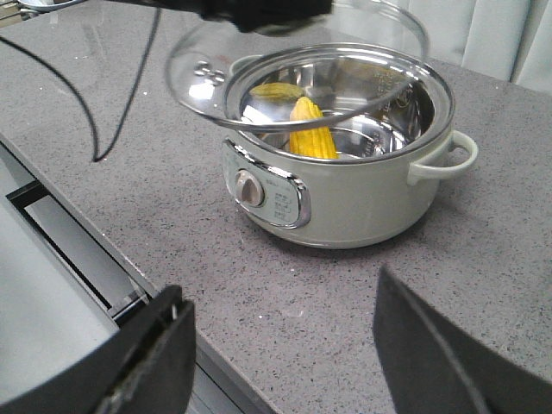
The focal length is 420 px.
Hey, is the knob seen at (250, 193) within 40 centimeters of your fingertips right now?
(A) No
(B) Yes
(B) Yes
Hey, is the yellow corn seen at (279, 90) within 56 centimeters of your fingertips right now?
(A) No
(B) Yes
(B) Yes
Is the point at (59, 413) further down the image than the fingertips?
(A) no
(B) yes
(B) yes
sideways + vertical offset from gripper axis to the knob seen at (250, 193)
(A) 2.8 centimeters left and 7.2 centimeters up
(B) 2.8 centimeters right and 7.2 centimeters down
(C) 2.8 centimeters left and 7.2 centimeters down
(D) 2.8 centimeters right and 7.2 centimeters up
(C) 2.8 centimeters left and 7.2 centimeters down
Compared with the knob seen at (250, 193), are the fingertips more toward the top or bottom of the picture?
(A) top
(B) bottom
(B) bottom
